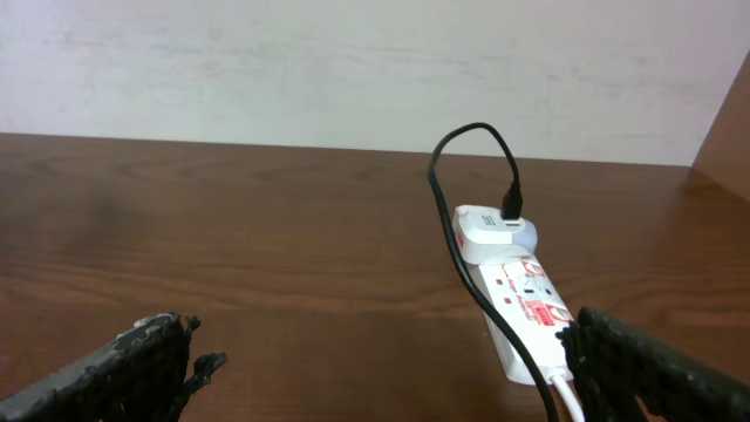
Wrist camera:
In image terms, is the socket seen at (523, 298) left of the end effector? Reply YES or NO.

NO

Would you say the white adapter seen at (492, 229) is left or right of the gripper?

right

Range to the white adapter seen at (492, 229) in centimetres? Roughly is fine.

33 centimeters

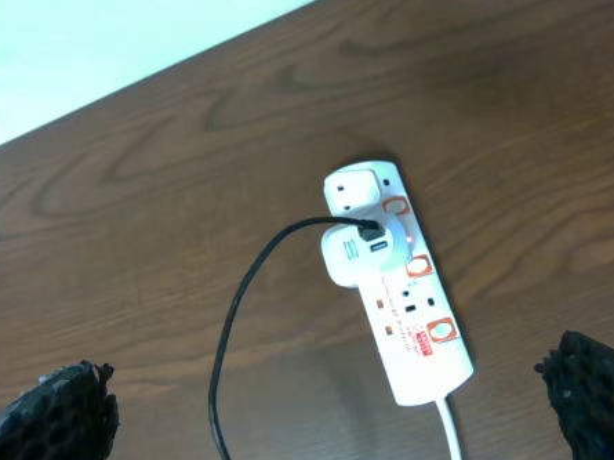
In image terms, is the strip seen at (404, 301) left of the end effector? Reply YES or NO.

NO

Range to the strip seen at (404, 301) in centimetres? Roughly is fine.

36 centimeters

